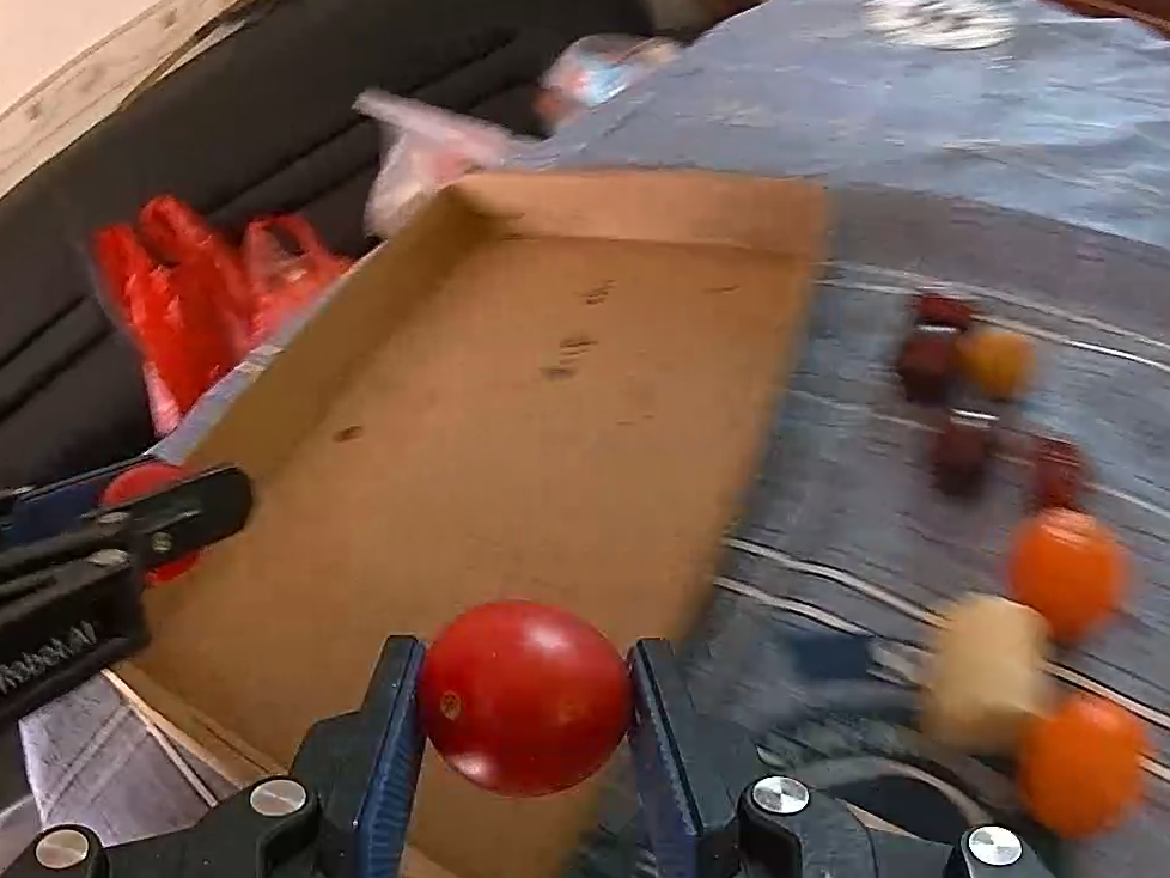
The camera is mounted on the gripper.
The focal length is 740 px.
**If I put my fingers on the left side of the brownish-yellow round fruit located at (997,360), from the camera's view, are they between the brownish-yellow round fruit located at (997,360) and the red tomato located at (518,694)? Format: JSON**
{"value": "yes"}

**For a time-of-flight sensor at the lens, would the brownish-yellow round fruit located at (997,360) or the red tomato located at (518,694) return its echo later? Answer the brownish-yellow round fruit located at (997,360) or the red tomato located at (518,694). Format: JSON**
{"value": "the brownish-yellow round fruit"}

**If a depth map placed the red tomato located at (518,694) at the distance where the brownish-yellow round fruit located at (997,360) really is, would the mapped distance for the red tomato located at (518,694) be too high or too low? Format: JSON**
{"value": "too high"}

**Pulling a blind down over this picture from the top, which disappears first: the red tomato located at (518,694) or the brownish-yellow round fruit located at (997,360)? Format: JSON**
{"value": "the brownish-yellow round fruit"}

